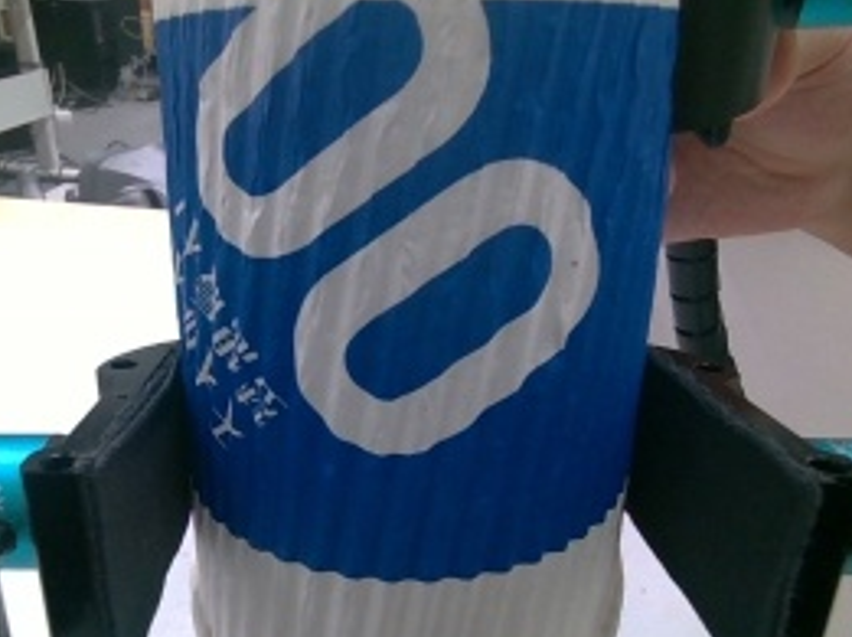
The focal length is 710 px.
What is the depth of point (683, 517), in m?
0.089
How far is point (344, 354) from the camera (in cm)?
7.3
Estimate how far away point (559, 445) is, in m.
0.079
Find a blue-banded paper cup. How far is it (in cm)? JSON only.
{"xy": [416, 135], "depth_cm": 6.5}
